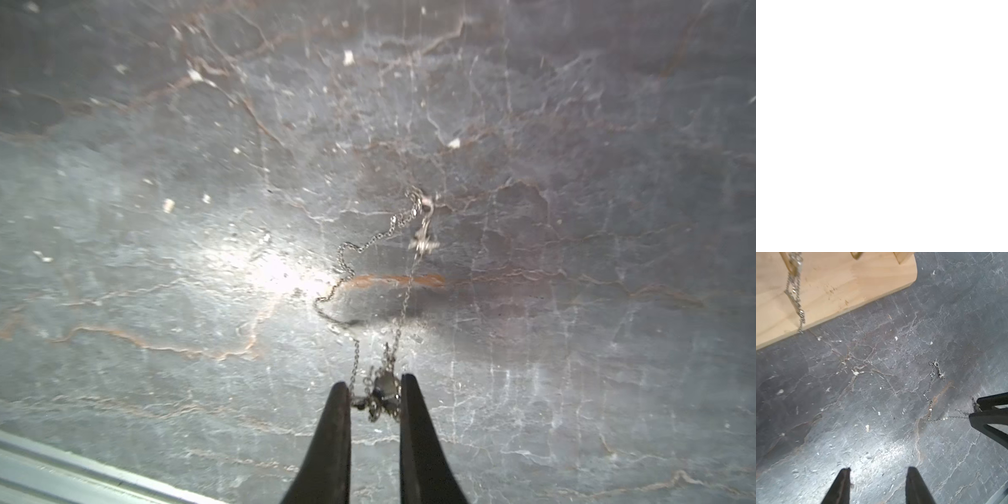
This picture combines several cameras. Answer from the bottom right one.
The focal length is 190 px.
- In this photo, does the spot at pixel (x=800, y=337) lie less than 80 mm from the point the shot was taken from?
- No.
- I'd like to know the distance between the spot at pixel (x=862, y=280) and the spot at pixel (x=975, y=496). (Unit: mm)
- Approx. 289 mm.
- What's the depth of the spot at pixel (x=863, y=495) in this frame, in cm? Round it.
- Approx. 19 cm.
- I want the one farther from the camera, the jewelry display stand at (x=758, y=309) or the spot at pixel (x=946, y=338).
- The spot at pixel (x=946, y=338).
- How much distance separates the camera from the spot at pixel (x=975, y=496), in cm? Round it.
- Approx. 25 cm.
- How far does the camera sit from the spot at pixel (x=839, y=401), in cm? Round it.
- Approx. 18 cm.
